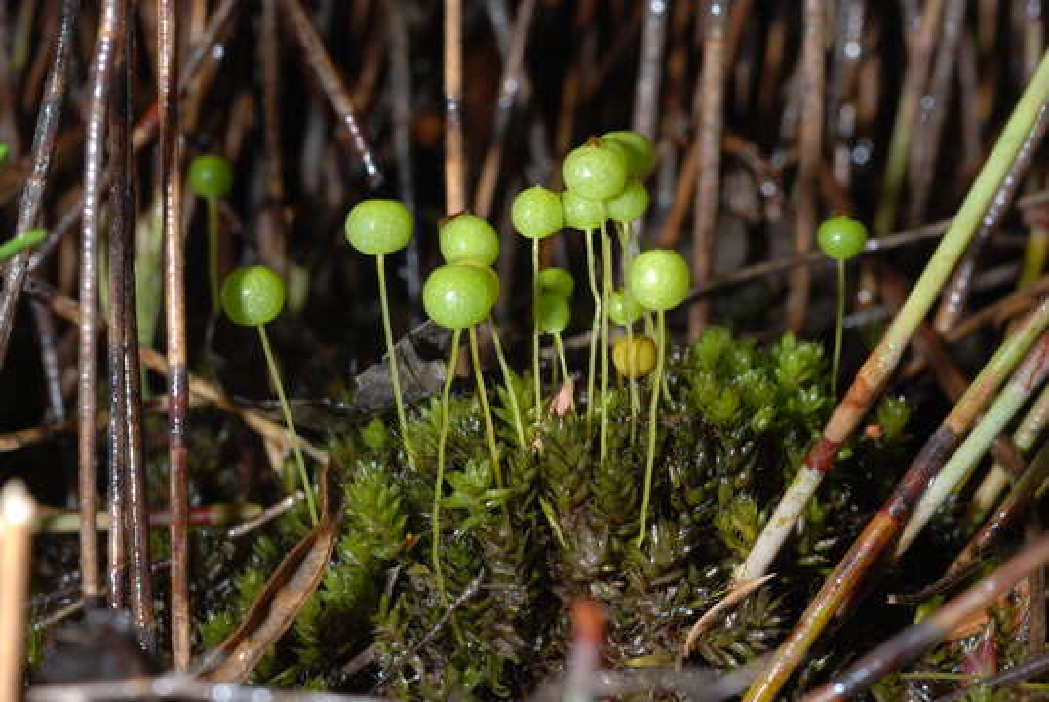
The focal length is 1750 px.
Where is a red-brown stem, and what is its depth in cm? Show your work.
Position in the image: (127, 346)
Edges: (127, 18), (145, 644)
Apparent span = sqrt((145 - 127)^2 + (644 - 18)^2) = 626 px
Actual span: about 2.2 cm
Distance = focal length * actual span / apparent span = 1750 * 2.2 / 626 = 6.2 cm
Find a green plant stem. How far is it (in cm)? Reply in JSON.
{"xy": [441, 465], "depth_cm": 6.1}
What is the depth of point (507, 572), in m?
0.062
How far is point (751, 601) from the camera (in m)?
0.062
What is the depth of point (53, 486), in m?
0.079
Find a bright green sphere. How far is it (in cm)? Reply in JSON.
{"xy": [461, 295], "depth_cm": 5.5}
